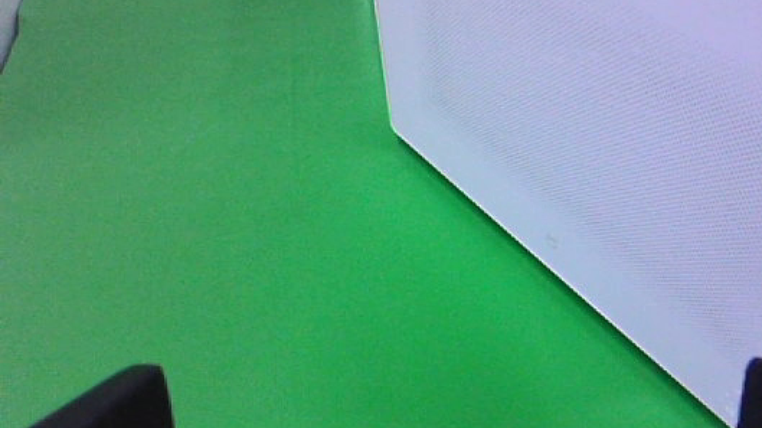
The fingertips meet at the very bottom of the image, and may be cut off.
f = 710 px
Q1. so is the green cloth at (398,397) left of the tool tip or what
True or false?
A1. True.

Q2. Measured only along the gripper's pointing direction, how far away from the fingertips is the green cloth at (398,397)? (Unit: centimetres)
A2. Approx. 24.3 centimetres.

